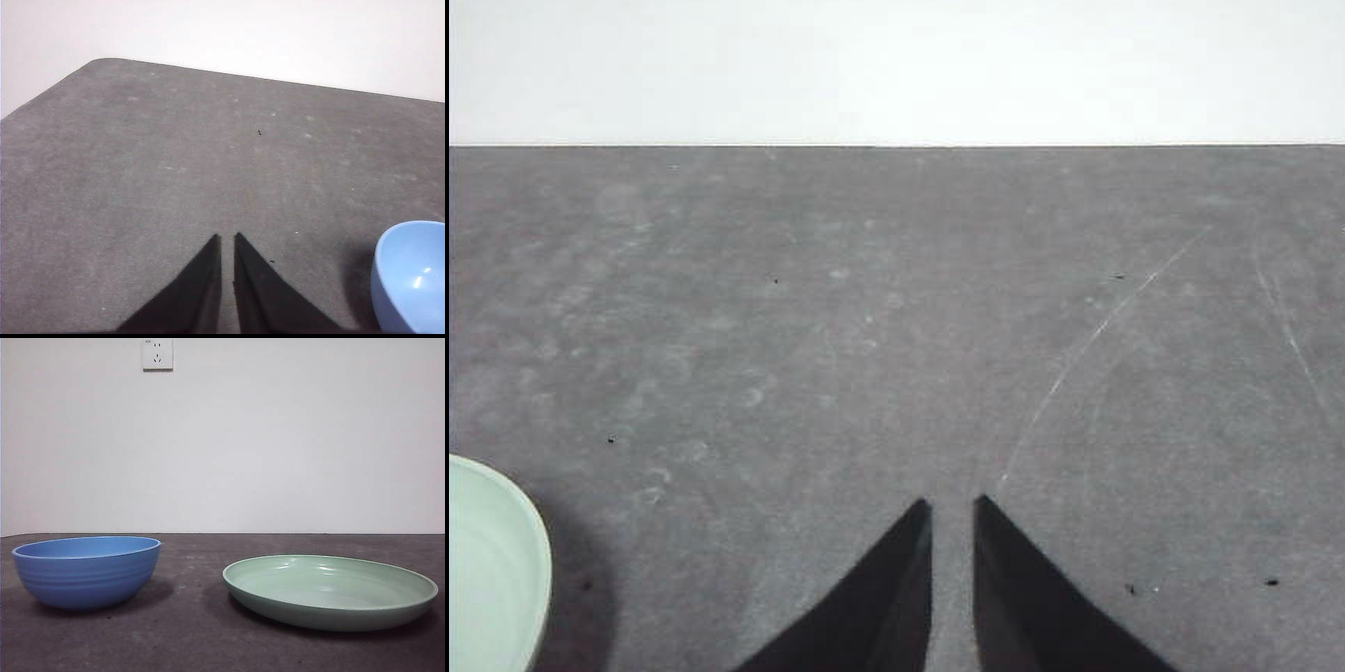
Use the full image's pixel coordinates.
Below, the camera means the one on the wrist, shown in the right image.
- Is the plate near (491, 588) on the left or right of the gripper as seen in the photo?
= left
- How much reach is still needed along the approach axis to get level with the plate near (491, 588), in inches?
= 3.6
